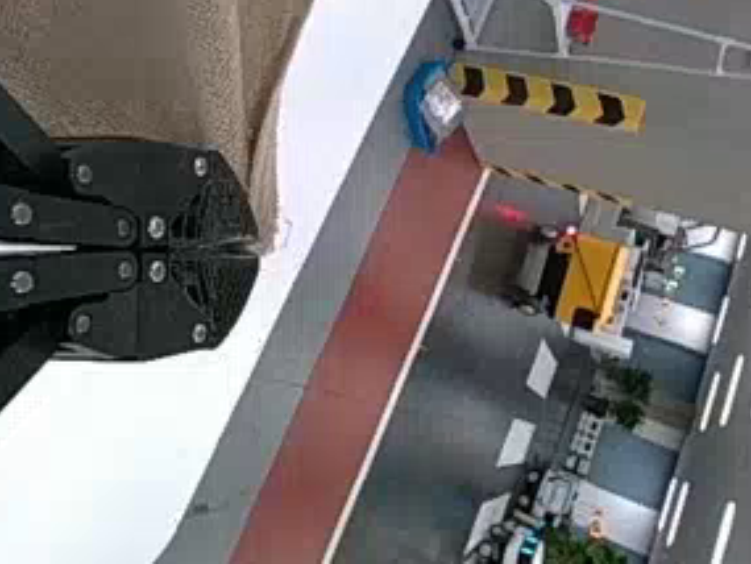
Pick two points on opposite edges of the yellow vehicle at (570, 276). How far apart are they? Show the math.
True span ≈ 67.4 cm
Edges: (558, 316), (584, 236)
Apparent span = √((584 − 558)² + (316 − 236)²) = 84 px
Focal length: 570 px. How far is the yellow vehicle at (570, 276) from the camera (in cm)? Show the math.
Distance from the camera = focal length × true span / apparent span = 570 × 67.4 / 84 = 457.4 cm
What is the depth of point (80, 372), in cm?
27.4
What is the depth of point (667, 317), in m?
14.03
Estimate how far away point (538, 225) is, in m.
4.84
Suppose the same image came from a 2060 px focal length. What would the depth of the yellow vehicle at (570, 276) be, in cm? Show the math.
Distance from the camera = focal length × true span / apparent span = 2060 × 67.4 / 84 = 1652.9 cm
